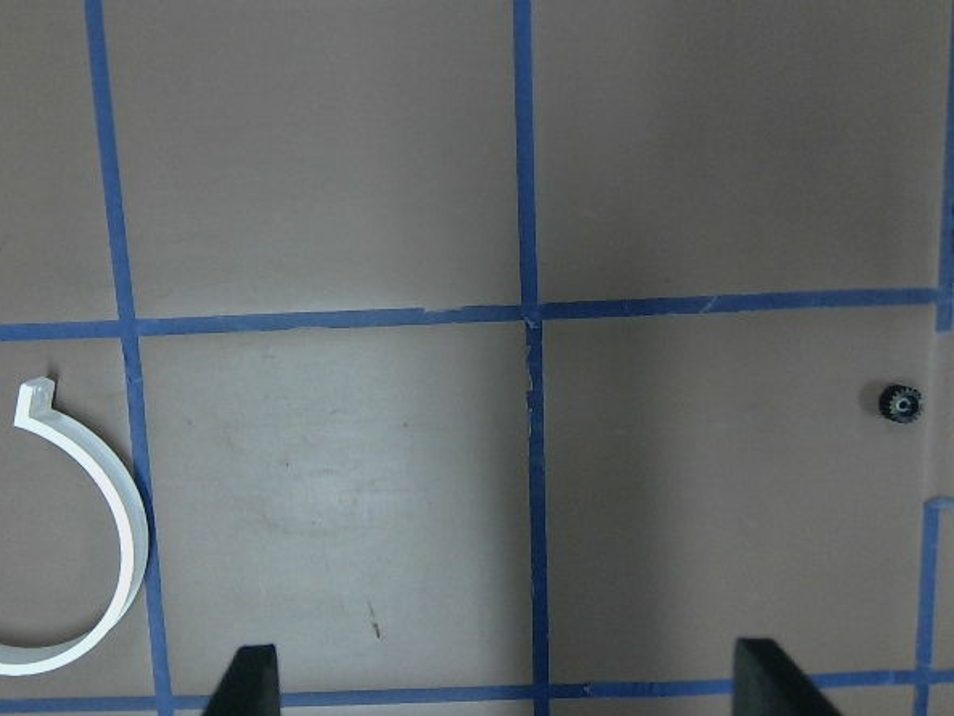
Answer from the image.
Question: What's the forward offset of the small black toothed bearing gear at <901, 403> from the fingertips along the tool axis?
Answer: 286 mm

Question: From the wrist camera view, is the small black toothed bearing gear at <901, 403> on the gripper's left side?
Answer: No

